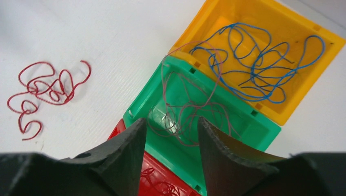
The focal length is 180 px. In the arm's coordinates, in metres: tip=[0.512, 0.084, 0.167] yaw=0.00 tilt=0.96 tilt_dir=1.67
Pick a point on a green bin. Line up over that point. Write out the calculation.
Green bin: pixel (261, 131)
Spot straight below the gripper: (185, 116)
Error right in the image ≈ 0.100 m
Error up in the image ≈ -0.017 m
Image right, in the arm's axes = (cos(yaw), sin(yaw)) = (cos(0.00), sin(0.00)) = (1.000, 0.000)
Image up, in the arm's axes = (-sin(yaw), cos(yaw)) = (0.000, 1.000)
Move = error right · image right + error up · image up = 0.100 · (1.000, 0.000) + (-0.017) · (0.000, 1.000) = (0.100, -0.017) m
Target = tip + move = (0.512, 0.084) + (0.100, -0.017) = (0.612, 0.067) m
Distance to move = √(0.100² + (-0.017)²) = 0.101 m
Lined up before moving (within 0.02 m)? 0.101 ≥ 0.02, so no
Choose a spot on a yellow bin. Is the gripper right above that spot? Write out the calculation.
Yellow bin: pixel (324, 37)
Spot straight below the gripper: (185, 116)
Error right in the image ≈ 0.165 m
Error up in the image ≈ 0.090 m
Image right, in the arm's axes = (cos(yaw), sin(yaw)) = (cos(0.00), sin(0.00)) = (1.000, 0.000)
Image up, in the arm's axes = (-sin(yaw), cos(yaw)) = (0.000, 1.000)
Move = error right · image right + error up · image up = 0.165 · (1.000, 0.000) + 0.090 · (0.000, 1.000) = (0.165, 0.090) m
Target = tip + move = (0.512, 0.084) + (0.165, 0.090) = (0.677, 0.174) m
Distance to move = √(0.165² + 0.090²) = 0.188 m
Lined up (within 0.02 m)? 0.188 ≥ 0.02, so no
